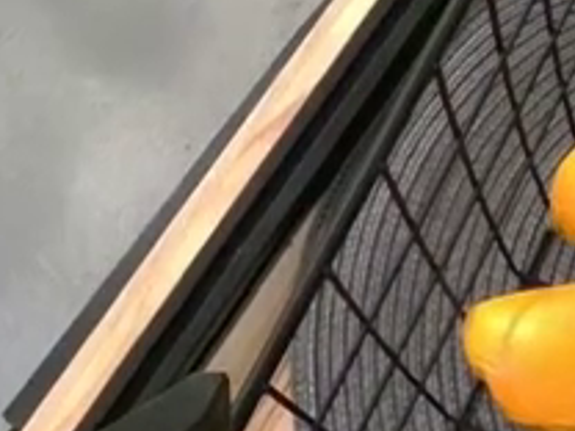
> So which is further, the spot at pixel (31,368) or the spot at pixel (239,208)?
The spot at pixel (31,368)
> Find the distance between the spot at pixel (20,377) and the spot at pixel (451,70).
Approx. 1.043 m
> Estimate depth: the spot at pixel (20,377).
Approx. 1.257 m
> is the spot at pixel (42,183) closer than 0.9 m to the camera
Nope
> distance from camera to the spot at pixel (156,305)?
Approx. 0.330 m
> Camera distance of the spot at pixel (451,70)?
Approx. 0.349 m
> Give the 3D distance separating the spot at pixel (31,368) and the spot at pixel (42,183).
Approx. 0.281 m
